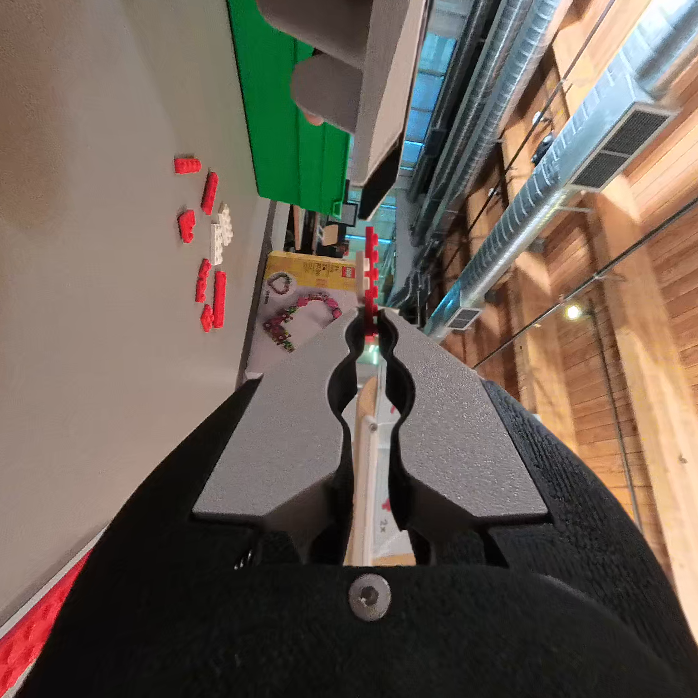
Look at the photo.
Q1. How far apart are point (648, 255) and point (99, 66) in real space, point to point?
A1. 371 cm

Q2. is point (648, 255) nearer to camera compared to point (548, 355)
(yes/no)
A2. Yes

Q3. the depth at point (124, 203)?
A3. 17 cm

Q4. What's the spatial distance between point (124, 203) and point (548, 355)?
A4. 426 cm

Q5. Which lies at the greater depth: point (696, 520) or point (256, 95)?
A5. Point (696, 520)

